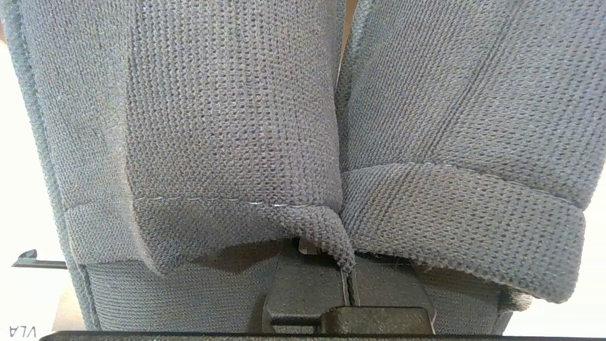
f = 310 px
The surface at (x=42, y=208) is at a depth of 607 mm.
